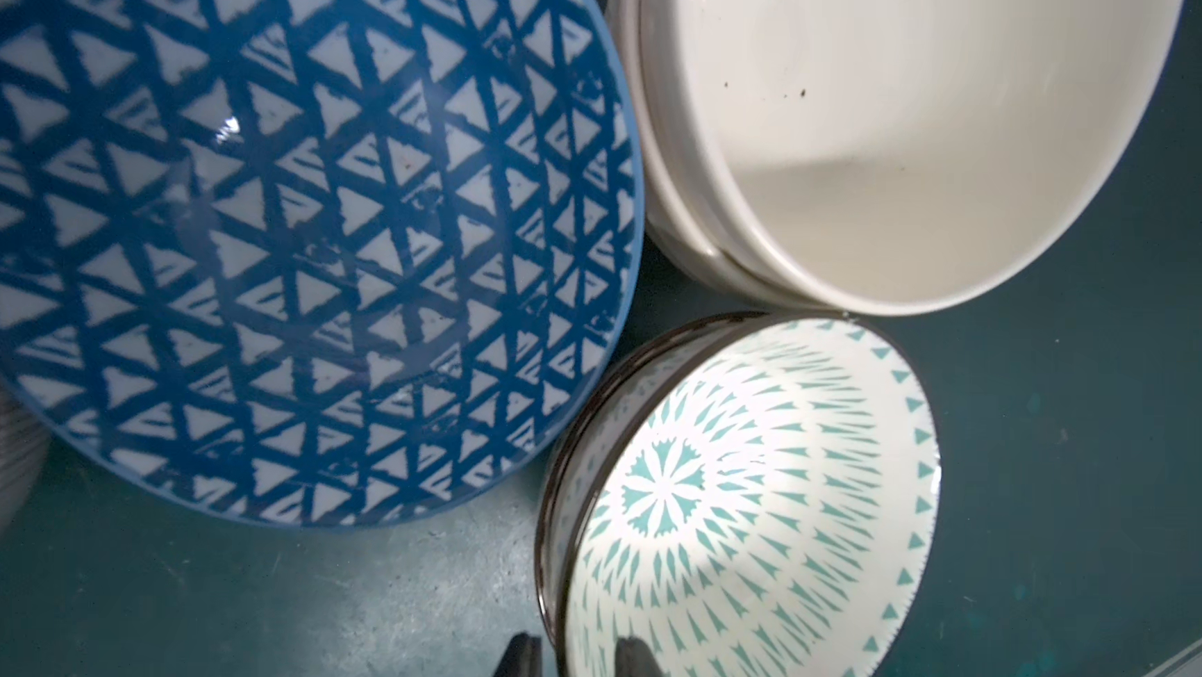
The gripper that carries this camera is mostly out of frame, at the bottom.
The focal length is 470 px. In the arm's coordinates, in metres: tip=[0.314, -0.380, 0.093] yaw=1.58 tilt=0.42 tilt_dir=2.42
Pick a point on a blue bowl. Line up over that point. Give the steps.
Blue bowl: at (284, 219)
Going straight down, the gripper lands at: (573, 644)
Gap right in the picture ~ -0.061 m
Gap up in the picture ~ 0.088 m
Picture right, in the arm's axes = (cos(yaw), sin(yaw)) = (cos(1.58), sin(1.58)) = (-0.009, 1.000)
Picture up, in the arm's axes = (-sin(yaw), cos(yaw)) = (-1.000, -0.009)
Move = gap right * picture right + gap up * picture up = -0.061 * (-0.009, 1.000) + 0.088 * (-1.000, -0.009) = (-0.087, -0.062) m
Target = tip + move = (0.314, -0.380) + (-0.087, -0.062) = (0.227, -0.442) m
Length of the move = sqrt((-0.087)**2 + (-0.062)**2) = 0.107 m
Lined up before moving (within 0.02 m)? 0.107 >= 0.02, so no
